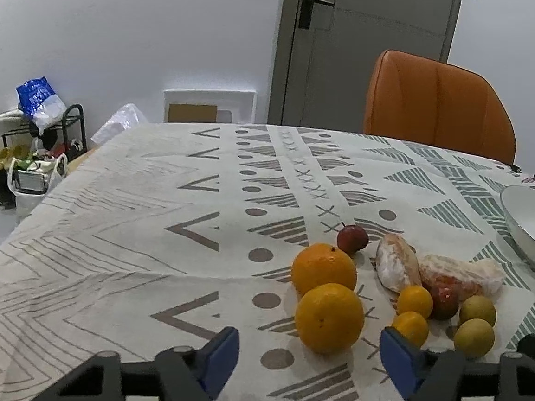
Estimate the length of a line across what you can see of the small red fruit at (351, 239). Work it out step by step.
Physical size ≈ 2.3 cm
Edge pixels: (341, 229), (362, 249)
Size in the image = √((362 - 341)² + (249 - 229)²) = 29 px
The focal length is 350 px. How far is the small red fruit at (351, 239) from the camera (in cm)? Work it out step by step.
Depth = focal length · physical size / size in the image = 350 · 2.3 / 29 = 27.8 cm
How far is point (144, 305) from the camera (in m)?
0.20
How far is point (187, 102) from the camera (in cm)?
149.6
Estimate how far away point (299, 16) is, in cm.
135.9
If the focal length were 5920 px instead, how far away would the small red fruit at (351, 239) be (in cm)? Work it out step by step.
Depth = focal length · physical size / size in the image = 5920 · 2.3 / 29 = 469.5 cm
